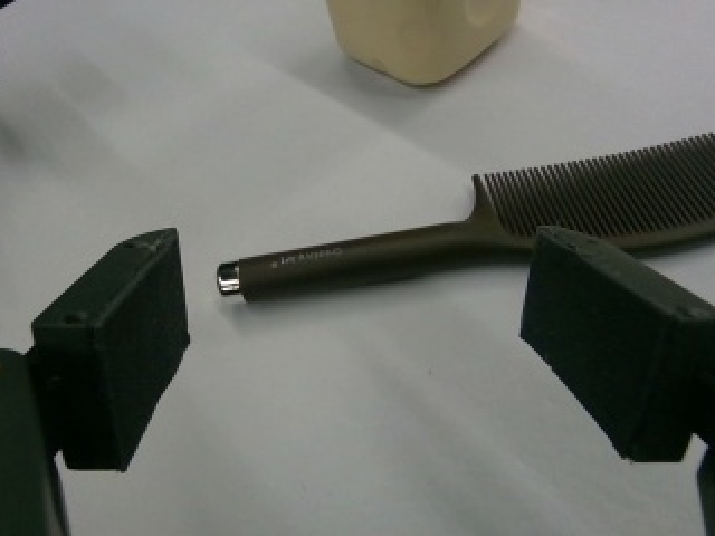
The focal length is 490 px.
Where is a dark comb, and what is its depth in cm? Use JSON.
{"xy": [519, 219], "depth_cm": 19.2}
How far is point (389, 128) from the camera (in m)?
0.249
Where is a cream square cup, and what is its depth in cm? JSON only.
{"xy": [421, 36], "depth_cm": 22.7}
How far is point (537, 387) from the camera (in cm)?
16.4
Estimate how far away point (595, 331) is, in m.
0.084
